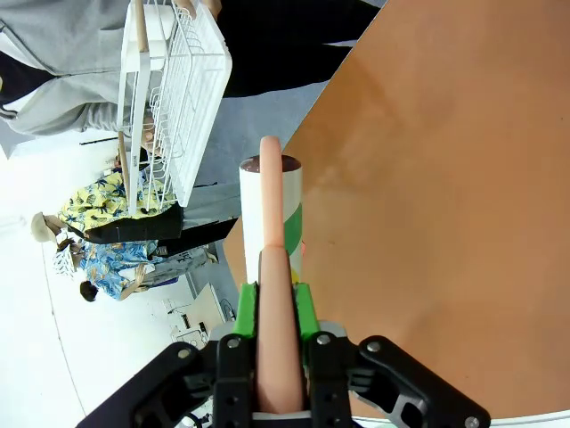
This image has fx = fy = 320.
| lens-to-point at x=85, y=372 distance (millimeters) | 4433 |
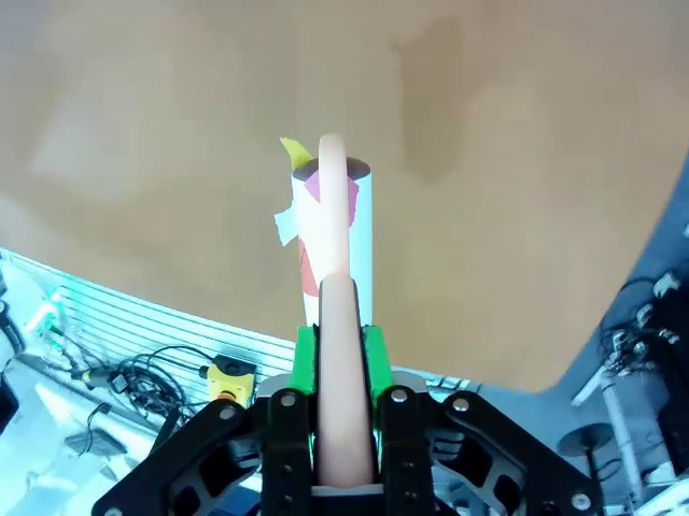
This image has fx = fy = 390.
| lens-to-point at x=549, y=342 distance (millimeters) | 422 |
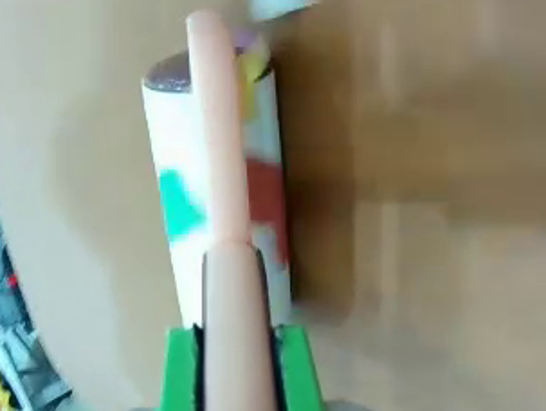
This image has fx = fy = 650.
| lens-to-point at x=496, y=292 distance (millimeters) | 176 |
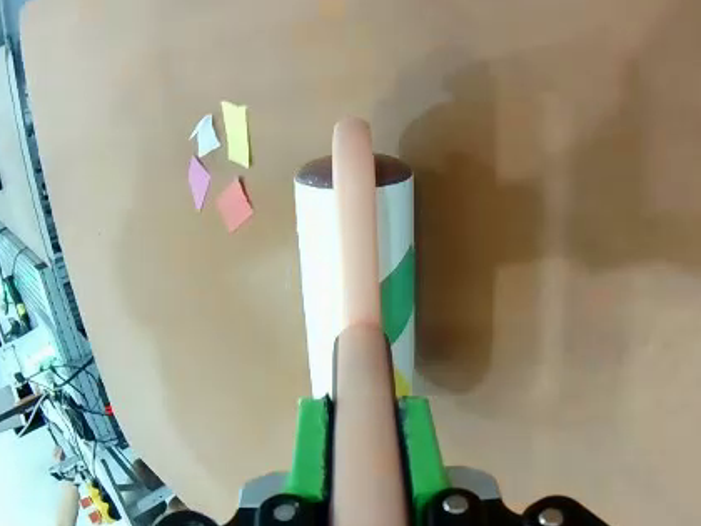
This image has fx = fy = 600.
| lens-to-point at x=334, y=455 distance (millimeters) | 141 |
